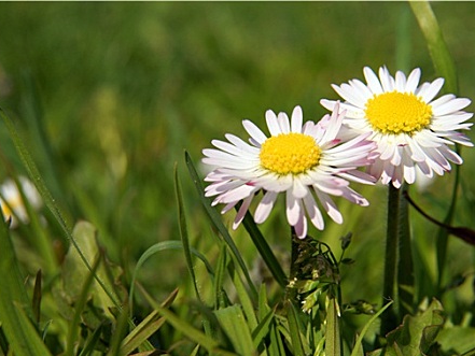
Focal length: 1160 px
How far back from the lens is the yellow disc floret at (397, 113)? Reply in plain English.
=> The yellow disc floret at (397, 113) sits about 16.9 cm away.
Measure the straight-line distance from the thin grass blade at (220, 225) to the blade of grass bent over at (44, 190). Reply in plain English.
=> Around 2.6 cm.
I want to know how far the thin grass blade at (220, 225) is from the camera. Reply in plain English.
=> Depth: 16.4 cm.
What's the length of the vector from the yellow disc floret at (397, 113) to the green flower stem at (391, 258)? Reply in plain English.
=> Straight line: 2.5 cm.
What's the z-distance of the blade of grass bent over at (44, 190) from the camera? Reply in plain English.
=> Somewhere near 16.6 cm.
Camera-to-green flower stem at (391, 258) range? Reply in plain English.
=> Depth: 18.1 cm.
